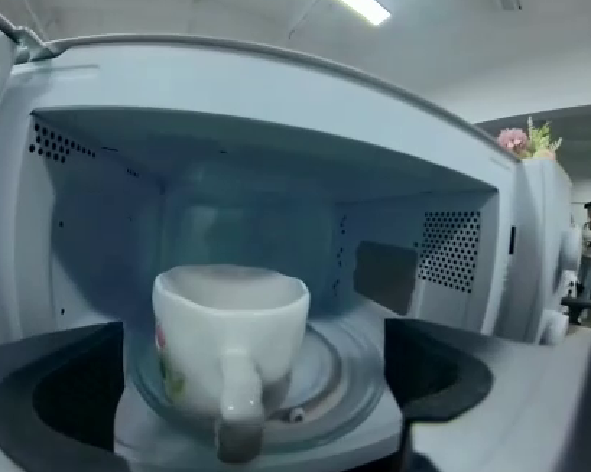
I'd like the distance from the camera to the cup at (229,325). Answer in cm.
10.7 centimetres, roughly.
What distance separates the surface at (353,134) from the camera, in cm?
Approximately 9.0 centimetres.
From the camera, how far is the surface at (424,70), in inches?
That's 92.9 inches.
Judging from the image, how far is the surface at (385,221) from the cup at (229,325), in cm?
That's roughly 22.6 centimetres.
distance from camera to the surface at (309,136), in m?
Around 0.091 metres.
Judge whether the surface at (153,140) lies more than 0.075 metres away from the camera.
yes
